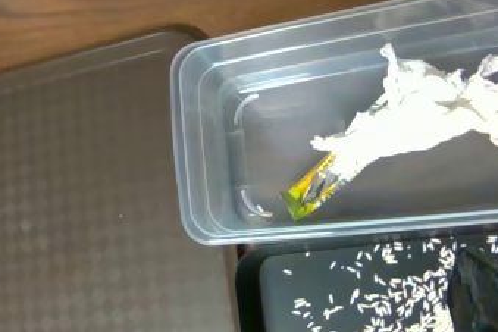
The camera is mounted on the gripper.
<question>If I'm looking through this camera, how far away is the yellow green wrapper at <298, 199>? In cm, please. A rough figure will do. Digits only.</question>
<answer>34</answer>
